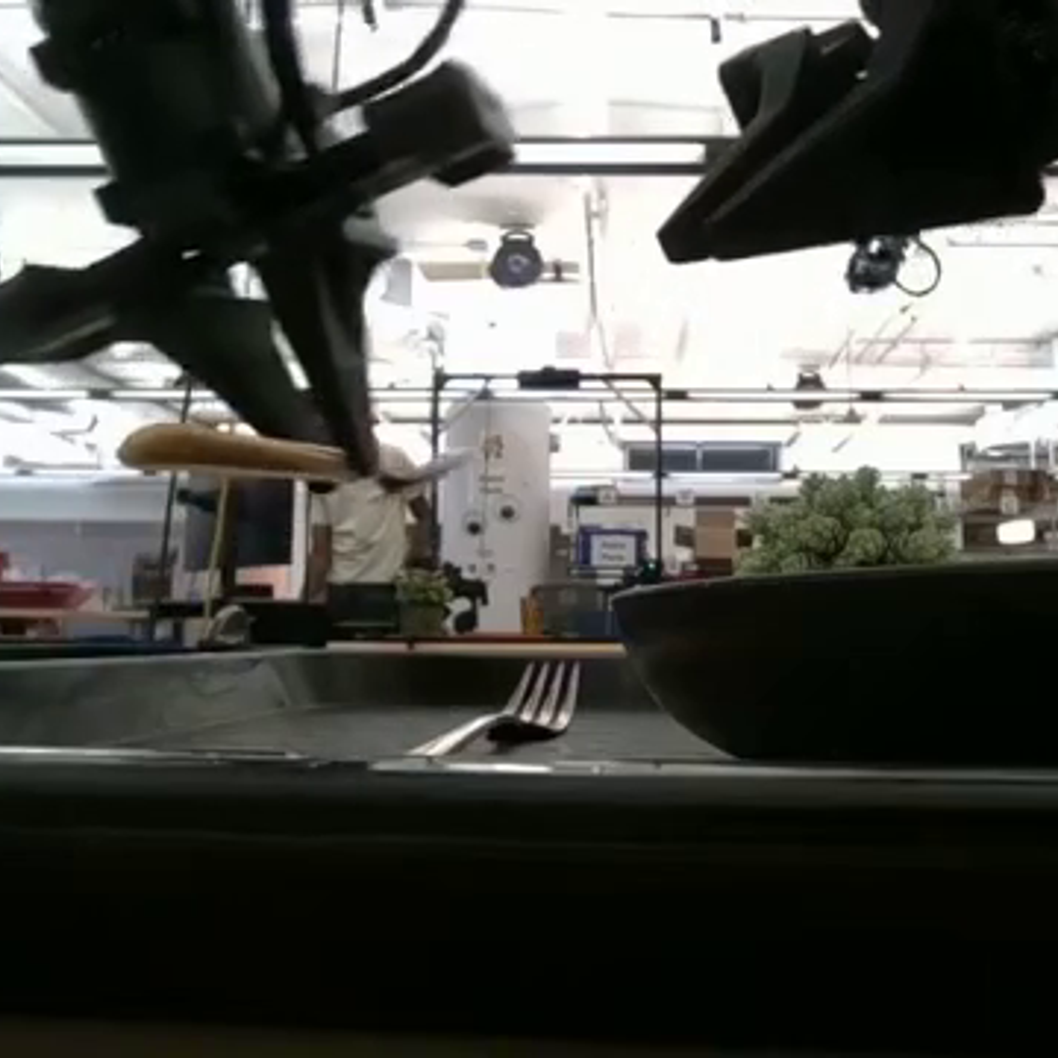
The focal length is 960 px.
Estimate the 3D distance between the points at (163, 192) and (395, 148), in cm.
7.1
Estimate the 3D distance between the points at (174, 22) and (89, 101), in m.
0.04
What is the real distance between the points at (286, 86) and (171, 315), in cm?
9.2
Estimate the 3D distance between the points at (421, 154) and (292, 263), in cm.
5.0
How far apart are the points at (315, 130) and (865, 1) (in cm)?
17.8
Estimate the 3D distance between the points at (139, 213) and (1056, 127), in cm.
25.1
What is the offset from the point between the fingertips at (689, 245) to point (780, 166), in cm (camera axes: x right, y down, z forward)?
2.0, -1.3, -2.0
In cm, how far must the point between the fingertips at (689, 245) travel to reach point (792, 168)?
3.3
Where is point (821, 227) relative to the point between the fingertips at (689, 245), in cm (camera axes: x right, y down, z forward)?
3.2, 0.0, -1.3
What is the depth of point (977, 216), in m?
0.24
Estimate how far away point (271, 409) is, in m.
0.30
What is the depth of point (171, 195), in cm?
28.0
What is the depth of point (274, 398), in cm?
30.4
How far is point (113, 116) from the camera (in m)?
0.28
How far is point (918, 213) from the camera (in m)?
0.24
